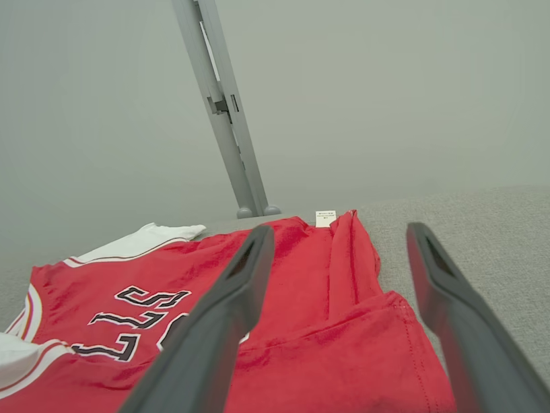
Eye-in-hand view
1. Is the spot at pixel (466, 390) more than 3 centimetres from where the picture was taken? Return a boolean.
True
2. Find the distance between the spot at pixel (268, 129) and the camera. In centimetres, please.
Roughly 73.6 centimetres.
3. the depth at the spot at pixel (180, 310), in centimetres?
Roughly 32.3 centimetres.
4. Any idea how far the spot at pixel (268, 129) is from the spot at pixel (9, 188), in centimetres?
Roughly 68.6 centimetres.
